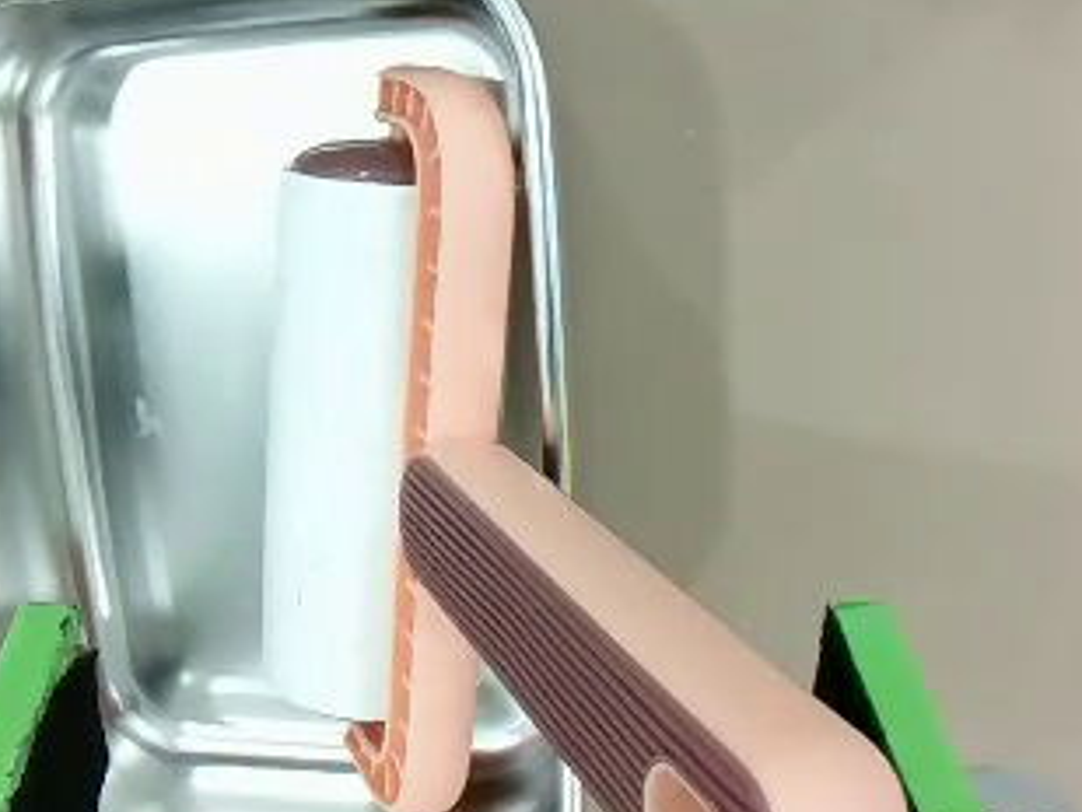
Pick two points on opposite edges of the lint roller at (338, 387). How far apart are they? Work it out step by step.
Actual size ≈ 10.4 cm
Edge pixels: (322, 710), (351, 144)
Size in the image = √((351 − 322)² + (710 − 144)²) = 567 px
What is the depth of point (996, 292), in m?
0.235
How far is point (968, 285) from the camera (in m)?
0.236
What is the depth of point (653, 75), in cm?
24.0
